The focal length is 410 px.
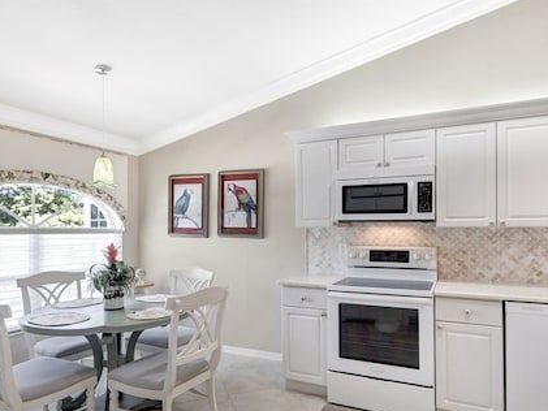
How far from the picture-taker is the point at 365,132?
339 centimetres

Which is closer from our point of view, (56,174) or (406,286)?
(406,286)

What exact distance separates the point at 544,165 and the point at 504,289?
899mm

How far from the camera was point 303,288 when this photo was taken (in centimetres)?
334

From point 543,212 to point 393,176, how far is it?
1057mm

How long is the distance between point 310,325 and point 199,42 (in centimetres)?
240

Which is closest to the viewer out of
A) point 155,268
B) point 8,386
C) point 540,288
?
point 8,386

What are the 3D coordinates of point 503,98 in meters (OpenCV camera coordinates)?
(1.80, -0.84, 3.28)

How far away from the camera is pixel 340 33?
3511 mm

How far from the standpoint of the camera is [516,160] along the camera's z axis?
2.92m

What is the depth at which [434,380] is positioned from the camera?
2.80 metres

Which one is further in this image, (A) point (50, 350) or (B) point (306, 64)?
(B) point (306, 64)

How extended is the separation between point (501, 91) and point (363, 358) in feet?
7.70

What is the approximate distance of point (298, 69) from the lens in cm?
398

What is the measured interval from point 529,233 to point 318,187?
65.9 inches

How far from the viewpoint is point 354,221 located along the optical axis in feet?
11.1

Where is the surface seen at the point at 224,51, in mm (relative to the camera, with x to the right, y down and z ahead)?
(-402, -1256, 3481)

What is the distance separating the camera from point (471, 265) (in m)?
3.28

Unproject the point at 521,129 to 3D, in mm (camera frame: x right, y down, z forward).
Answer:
(1740, -530, 2913)

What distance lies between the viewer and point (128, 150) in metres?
4.89

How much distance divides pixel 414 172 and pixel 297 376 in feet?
6.23

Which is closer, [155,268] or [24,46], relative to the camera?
[24,46]

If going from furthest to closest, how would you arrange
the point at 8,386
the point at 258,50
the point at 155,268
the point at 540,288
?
the point at 155,268, the point at 258,50, the point at 540,288, the point at 8,386
